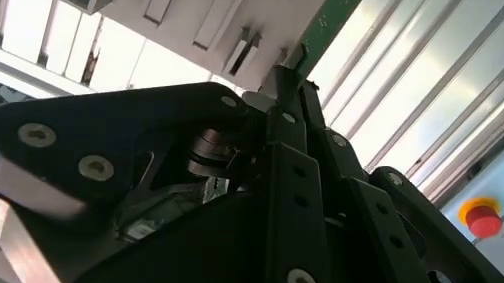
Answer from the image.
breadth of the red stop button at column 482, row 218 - 3 cm
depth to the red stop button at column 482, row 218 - 35 cm
